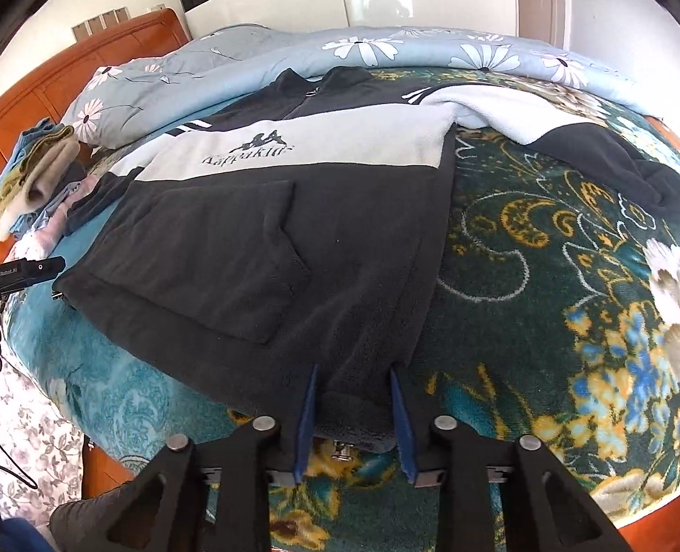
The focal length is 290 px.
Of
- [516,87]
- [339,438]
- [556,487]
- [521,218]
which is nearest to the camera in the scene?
[556,487]

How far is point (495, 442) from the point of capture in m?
0.066

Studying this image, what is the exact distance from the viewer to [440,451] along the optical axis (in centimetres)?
6.7

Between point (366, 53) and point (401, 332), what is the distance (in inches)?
23.28

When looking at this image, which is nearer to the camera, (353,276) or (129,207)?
(353,276)

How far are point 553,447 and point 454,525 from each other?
99mm

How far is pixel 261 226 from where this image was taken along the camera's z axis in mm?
192

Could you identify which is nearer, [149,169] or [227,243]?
[227,243]

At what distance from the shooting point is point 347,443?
0.115 meters

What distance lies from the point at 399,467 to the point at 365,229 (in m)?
0.135

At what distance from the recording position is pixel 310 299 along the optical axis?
0.156 metres

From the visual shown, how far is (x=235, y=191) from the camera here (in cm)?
22.5

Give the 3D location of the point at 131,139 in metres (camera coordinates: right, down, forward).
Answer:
(-0.660, -0.445, 0.646)

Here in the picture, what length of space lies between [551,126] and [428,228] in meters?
0.187

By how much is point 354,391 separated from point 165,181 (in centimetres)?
33.6

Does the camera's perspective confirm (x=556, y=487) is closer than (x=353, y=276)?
Yes

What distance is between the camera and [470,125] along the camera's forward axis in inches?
9.51

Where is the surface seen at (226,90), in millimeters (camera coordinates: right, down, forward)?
(-278, -458, 551)

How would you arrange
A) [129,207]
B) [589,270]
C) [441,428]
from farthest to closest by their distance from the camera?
[129,207] → [589,270] → [441,428]

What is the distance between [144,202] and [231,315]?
0.766 ft

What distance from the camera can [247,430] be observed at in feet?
0.241

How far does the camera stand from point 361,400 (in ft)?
0.390

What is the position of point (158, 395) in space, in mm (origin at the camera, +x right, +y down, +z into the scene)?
(-121, 76, 148)
